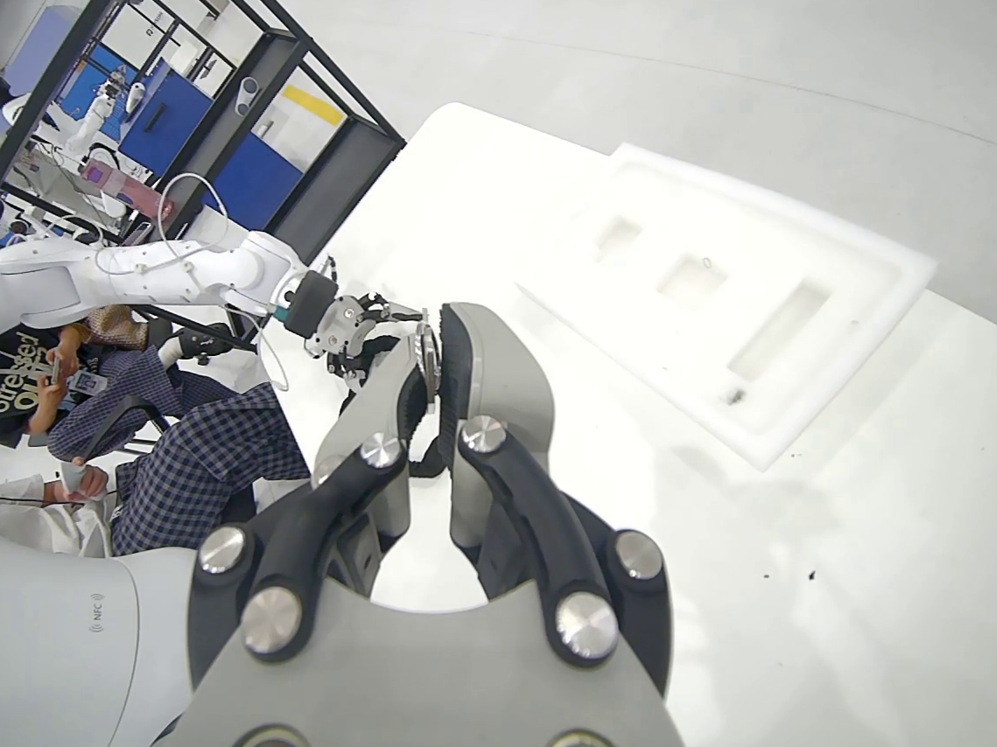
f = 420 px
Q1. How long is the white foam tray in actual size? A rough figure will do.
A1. 30 cm

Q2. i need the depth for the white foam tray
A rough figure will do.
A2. 36 cm

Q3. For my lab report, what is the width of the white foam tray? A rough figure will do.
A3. 21 cm

